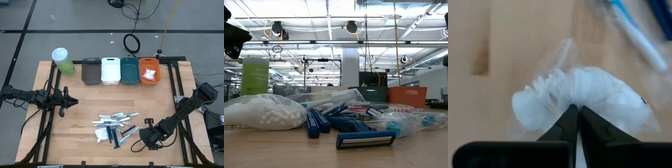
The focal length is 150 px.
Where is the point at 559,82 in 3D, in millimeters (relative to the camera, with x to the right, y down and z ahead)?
(0, -1, 112)

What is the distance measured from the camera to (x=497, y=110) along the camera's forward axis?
0.426ft

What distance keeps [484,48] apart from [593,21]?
0.09 metres

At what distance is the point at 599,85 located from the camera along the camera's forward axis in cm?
10.8

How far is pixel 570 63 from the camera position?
0.12 metres

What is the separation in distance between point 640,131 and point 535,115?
0.09 meters

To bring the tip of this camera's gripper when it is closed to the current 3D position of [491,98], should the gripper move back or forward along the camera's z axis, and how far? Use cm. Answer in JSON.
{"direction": "forward", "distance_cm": 2.0}

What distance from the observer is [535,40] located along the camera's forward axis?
122 millimetres

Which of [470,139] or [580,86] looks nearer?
[580,86]

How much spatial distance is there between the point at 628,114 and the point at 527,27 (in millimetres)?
102

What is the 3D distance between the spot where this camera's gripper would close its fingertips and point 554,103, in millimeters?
17

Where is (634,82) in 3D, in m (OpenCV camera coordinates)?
(0.059, -0.001, 0.119)

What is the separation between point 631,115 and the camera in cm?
11.0

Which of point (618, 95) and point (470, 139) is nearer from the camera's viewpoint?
point (618, 95)

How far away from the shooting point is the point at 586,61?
0.395 ft

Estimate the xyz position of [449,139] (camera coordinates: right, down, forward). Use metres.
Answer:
(-0.099, 0.050, 0.136)

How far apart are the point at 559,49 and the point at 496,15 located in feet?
0.19

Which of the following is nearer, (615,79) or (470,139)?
(615,79)

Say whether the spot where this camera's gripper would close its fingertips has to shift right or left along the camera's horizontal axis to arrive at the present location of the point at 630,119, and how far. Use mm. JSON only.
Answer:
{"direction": "right", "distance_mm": 40}

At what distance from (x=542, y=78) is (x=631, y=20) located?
81 mm

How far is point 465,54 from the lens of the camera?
5.02 inches

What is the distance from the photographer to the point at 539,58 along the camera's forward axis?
0.12 meters

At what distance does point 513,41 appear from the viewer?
12.4 cm

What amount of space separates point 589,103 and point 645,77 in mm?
51

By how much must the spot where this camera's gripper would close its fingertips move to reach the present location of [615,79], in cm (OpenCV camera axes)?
(3.0, -2.3, 0.5)
